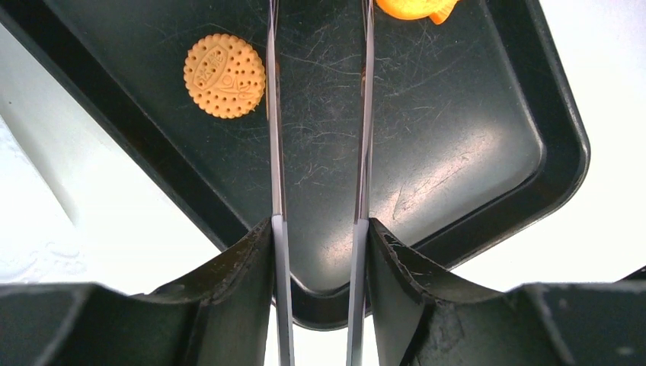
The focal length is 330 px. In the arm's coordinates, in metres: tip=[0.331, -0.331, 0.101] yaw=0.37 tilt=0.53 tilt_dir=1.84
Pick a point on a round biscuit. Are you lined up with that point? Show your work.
Round biscuit: pixel (224, 75)
Spot straight below the gripper: (315, 167)
Offset right in the image ≈ -0.054 m
Offset up in the image ≈ 0.063 m
Image right, in the arm's axes = (cos(yaw), sin(yaw)) = (cos(0.37), sin(0.37)) = (0.932, 0.362)
Image up, in the arm's axes = (-sin(yaw), cos(yaw)) = (-0.362, 0.932)
Move = offset right * image right + offset up * image up = -0.054 * (0.932, 0.362) + 0.063 * (-0.362, 0.932) = (-0.073, 0.039) m
New position = tip + move = (0.331, -0.331) + (-0.073, 0.039) = (0.258, -0.292) m
Length of the move = sqrt((-0.073)^2 + 0.039^2) = 0.083 m
Lined up (within 0.02 m)? 0.083 >= 0.02, so no
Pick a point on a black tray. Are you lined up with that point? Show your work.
Black tray: pixel (472, 152)
Spot straight below the gripper: (315, 167)
Offset right in the image ≈ 0.112 m
Offset up in the image ≈ 0.008 m
Image right, in the arm's axes = (cos(yaw), sin(yaw)) = (cos(0.37), sin(0.37)) = (0.932, 0.362)
Image up, in the arm's axes = (-sin(yaw), cos(yaw)) = (-0.362, 0.932)
Move = offset right * image right + offset up * image up = 0.112 * (0.932, 0.362) + 0.008 * (-0.362, 0.932) = (0.101, 0.048) m
New position = tip + move = (0.331, -0.331) + (0.101, 0.048) = (0.432, -0.283) m
Length of the move = sqrt(0.101^2 + 0.048^2) = 0.112 m
Lined up (within 0.02 m)? 0.112 >= 0.02, so no
